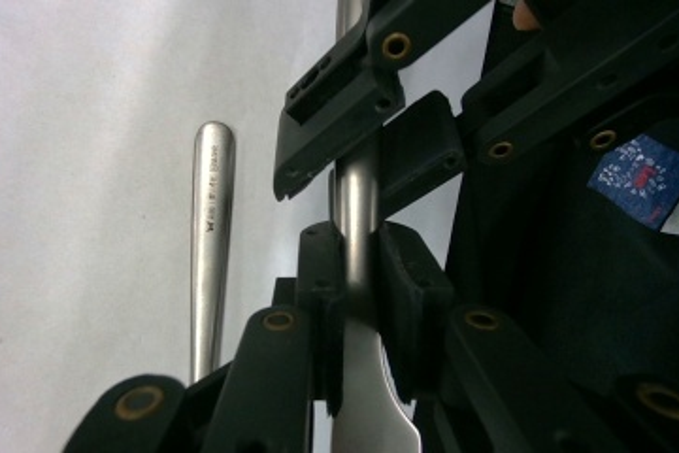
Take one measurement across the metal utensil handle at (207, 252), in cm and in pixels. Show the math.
True size ≈ 1.2 cm
Opposite edges: (190, 252), (226, 253)
Apparent size = √((226 - 190)² + (253 - 252)²) = 36 px
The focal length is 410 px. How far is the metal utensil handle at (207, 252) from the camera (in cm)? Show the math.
Distance from the camera = focal length · true size / apparent size = 410 · 1.2 / 36 = 13.7 cm
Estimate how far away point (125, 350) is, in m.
0.134
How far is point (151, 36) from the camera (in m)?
0.140
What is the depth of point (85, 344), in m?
0.131
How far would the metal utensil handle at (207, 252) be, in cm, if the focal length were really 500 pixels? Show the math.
Distance from the camera = focal length · true size / apparent size = 500 · 1.2 / 36 = 16.7 cm
